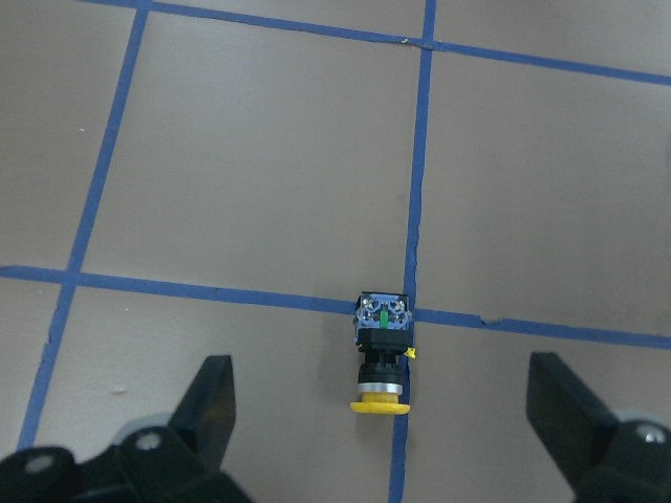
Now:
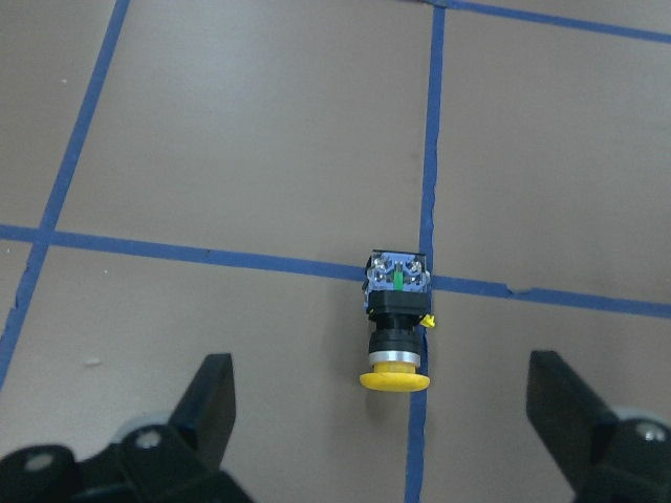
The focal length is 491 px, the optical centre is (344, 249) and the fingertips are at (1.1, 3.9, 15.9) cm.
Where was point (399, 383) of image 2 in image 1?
[383, 410]
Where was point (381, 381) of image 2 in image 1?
[367, 409]
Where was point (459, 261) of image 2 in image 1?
[439, 295]
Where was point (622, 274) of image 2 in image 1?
[583, 305]
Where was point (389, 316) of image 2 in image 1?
[375, 351]
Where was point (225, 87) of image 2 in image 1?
[228, 133]
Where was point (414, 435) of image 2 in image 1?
[397, 451]
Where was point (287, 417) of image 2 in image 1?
[285, 437]
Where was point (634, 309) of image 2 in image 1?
[593, 337]
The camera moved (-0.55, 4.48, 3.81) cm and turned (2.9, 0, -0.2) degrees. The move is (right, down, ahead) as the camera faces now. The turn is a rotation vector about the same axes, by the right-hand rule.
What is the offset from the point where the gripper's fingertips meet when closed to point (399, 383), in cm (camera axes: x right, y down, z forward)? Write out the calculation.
In image 1: (383, 410)
Lens distortion: small
With the camera's turn undone = (383, 410) rotated by (-2.9, 0, 0.2) degrees = (383, 438)
Shift in y = 438 - 383 = 55 px
Pixels from centre = 438 - 249 = 189 px
Depth = (focal length * move down - pixels from centre * move ahead) / shift = (491 * 4.48 - 189 * 3.81) / 55 = (2199.68 - 720.09) / 55 = 1479.59 / 55 = 26.9 cm
Right of the camera = (x - centre x) * depth / focal length = (399 - 344) * 26.9 / 491 = 3.0 cm
Down from the camera = (y - centre y) * depth / focal length = (383 - 249) * 26.9 / 491 = 7.3 cm
From the fingertips = (right, down, depth) - fingertips = (3.0, 7.3, 26.9) - (1.1, 3.9, 15.9) = (1.9, 3.4, 11.0) cm
Is that point where the fingertips would close? no
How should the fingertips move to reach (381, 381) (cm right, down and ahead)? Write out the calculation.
In image 1: (367, 409)
Lens distortion: small
With the camera's turn undone = (367, 409) rotated by (-2.9, 0, 0.2) degrees = (367, 437)
Shift in y = 437 - 381 = 56 px
Pixels from centre = 437 - 249 = 188 px
Depth = (focal length * move down - pixels from centre * move ahead) / shift = (491 * 4.48 - 188 * 3.81) / 56 = (2199.68 - 716.28) / 56 = 1483.4 / 56 = 26.5 cm
Right of the camera = (x - centre x) * depth / focal length = (381 - 344) * 26.5 / 491 = 2.0 cm
Down from the camera = (y - centre y) * depth / focal length = (381 - 249) * 26.5 / 491 = 7.1 cm
From the fingertips = (right, down, depth) - fingertips = (2.0, 7.1, 26.5) - (1.1, 3.9, 15.9) = (0.9, 3.2, 10.6) cm
Is that point where the fingertips would close? no
